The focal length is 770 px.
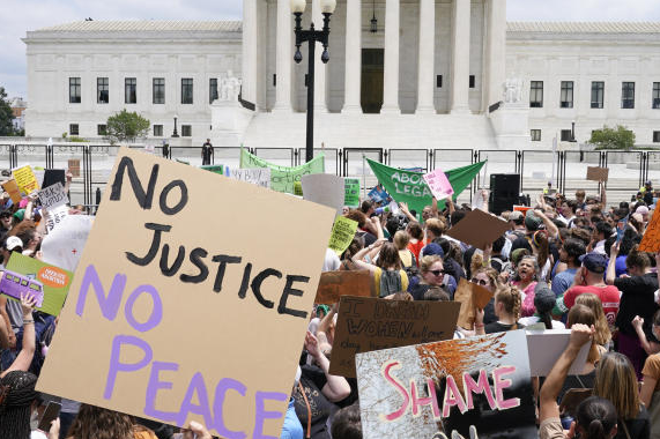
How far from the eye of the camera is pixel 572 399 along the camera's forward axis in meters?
4.72

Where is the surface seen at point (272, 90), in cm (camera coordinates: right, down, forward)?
(-429, -959, 5727)

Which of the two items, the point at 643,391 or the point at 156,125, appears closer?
the point at 643,391

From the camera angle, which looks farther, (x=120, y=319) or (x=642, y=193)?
(x=642, y=193)

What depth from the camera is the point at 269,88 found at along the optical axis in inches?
2256

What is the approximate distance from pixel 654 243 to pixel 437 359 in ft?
20.2

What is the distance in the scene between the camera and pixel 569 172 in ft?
117

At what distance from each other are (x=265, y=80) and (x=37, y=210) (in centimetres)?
4395

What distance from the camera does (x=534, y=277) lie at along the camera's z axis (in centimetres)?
764

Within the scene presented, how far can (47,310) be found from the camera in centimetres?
533

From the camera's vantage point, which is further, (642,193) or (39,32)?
(39,32)

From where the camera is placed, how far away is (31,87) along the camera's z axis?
64.0 meters

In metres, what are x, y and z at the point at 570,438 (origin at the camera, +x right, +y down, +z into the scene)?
(1.21, 1.10, 3.88)

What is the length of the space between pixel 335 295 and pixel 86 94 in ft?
204

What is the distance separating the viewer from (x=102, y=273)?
133 inches

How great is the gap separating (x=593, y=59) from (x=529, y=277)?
59.5 m

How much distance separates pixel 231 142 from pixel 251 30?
35.4 feet

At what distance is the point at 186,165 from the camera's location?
348cm

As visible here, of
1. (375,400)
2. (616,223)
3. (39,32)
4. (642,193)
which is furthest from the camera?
(39,32)

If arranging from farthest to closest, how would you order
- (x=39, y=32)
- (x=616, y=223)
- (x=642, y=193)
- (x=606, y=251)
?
(x=39, y=32), (x=642, y=193), (x=616, y=223), (x=606, y=251)

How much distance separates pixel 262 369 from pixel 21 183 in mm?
11242

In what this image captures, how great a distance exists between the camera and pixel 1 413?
3858 mm

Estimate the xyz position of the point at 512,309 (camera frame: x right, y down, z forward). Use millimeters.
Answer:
(1336, 654, 5631)
